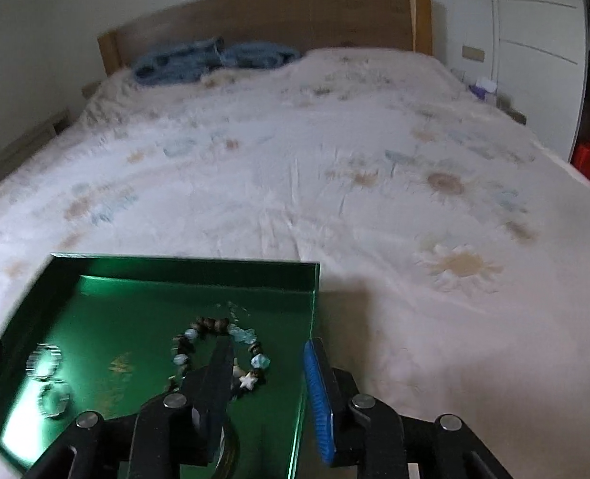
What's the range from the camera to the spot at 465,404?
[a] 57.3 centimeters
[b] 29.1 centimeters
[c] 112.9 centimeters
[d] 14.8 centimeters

[d] 14.8 centimeters

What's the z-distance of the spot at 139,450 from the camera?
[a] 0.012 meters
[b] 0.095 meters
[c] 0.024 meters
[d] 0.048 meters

[d] 0.048 meters

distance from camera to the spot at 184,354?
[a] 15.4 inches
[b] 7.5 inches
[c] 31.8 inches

[b] 7.5 inches

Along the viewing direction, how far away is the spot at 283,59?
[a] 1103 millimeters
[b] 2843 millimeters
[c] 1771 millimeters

[a] 1103 millimeters

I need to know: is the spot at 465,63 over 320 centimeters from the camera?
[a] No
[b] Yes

[a] No

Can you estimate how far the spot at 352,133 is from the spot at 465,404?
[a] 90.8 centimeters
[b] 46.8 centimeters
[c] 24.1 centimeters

[b] 46.8 centimeters

